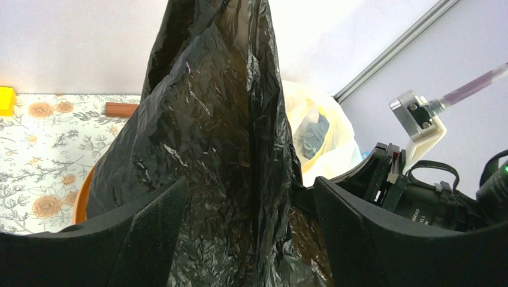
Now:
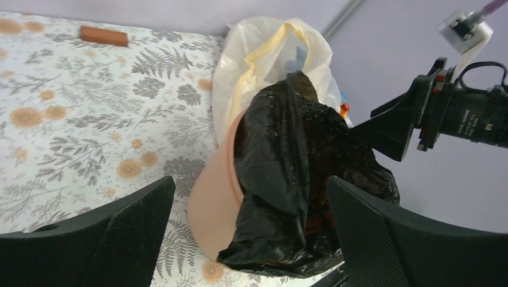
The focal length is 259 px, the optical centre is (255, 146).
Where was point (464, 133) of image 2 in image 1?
moved
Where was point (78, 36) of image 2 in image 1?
[103, 113]
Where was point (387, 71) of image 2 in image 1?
hidden
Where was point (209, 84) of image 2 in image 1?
hidden
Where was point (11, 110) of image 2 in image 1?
[34, 200]
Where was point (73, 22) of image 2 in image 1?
[101, 97]
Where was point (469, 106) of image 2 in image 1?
moved
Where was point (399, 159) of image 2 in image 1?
out of view
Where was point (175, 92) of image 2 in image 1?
hidden
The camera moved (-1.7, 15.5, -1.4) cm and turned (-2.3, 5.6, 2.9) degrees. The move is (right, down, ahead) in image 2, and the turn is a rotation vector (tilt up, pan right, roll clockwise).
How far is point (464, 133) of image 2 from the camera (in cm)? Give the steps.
Match in image 1: it moved, so can't triangulate
Estimated depth ≈ 28.4 cm
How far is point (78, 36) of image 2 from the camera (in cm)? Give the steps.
Match in image 1: (103, 113)
Lens distortion: small
With the camera's turn undone = (103, 113) rotated by (2.3, -5.6, -2.9) degrees = (64, 109)
Shift in y = 109 - 36 = 73 px
Pixels from centre = 109 - 146 = -37 px
Depth = (focal length · move down - pixels from centre · move ahead) / shift = (259 · 15.5 - (-37) · (-1.4)) / 73 = (4014.5 - 51.8) / 73 = 3962.7 / 73 = 54.3 cm
